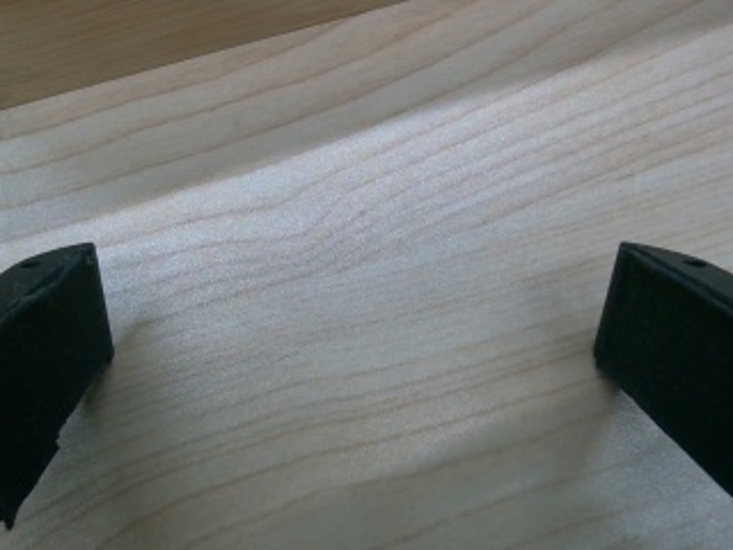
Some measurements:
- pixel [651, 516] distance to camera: 92 mm
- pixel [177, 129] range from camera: 111 mm
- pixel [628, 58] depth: 133 mm
